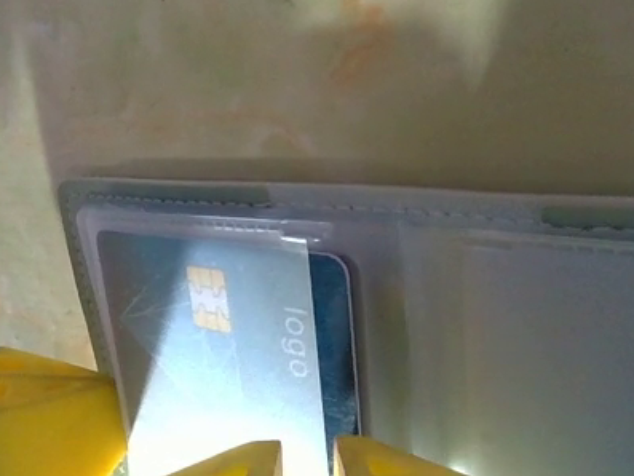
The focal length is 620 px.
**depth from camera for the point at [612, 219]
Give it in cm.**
~7.4cm

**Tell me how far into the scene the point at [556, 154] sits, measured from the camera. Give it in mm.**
~75mm

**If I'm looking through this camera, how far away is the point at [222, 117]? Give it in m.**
~0.104m

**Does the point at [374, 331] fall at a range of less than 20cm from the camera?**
Yes

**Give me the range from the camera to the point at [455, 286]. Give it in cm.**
~8.5cm

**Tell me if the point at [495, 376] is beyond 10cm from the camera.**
No

